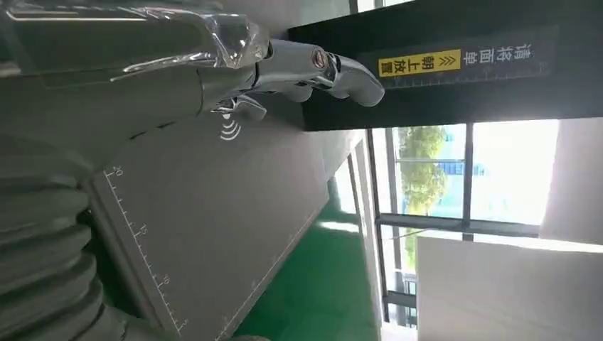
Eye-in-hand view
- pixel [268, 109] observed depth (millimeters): 390
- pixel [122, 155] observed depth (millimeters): 210
